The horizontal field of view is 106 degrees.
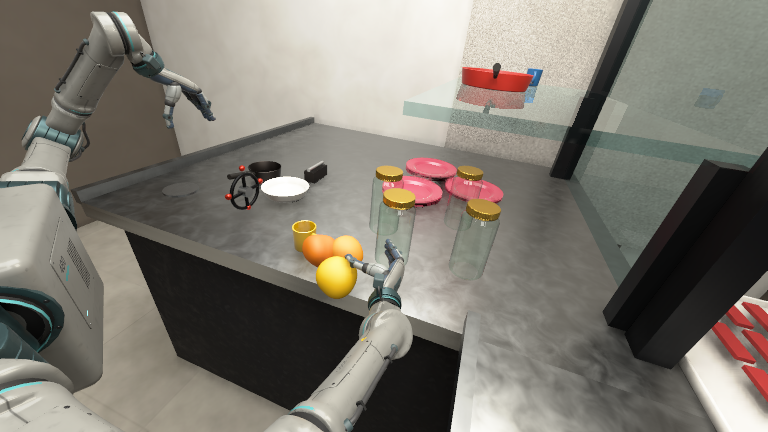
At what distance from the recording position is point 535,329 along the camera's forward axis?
2.337 ft

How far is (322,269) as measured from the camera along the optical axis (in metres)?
0.63

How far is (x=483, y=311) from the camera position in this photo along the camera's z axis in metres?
0.75

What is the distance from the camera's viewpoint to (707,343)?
716 millimetres

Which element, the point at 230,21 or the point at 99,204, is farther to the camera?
the point at 230,21

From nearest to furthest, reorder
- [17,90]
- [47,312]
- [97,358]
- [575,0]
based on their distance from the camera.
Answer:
[47,312], [97,358], [575,0], [17,90]

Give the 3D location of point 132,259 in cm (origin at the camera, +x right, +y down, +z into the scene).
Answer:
(-178.4, 30.9, 207.7)

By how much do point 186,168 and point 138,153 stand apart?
6.061 ft

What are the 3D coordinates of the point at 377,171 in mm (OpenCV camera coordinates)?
(-20, -139, 915)

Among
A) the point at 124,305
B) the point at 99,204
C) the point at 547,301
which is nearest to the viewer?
the point at 547,301

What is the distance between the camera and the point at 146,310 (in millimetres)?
1723

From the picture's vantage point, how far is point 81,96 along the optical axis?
2.216 feet

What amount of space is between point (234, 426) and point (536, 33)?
2.40m

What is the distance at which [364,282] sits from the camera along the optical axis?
31.41 inches

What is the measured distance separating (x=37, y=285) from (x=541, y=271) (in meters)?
1.07

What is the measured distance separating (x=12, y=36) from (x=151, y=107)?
85.8 cm

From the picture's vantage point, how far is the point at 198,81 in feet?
8.20

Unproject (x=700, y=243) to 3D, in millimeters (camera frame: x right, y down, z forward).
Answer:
(616, 54, 570)

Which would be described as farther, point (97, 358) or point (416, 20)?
point (416, 20)

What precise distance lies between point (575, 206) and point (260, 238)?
4.439 ft

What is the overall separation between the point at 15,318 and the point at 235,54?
96.80 inches

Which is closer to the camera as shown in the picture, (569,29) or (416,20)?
(569,29)

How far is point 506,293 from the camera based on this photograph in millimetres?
812
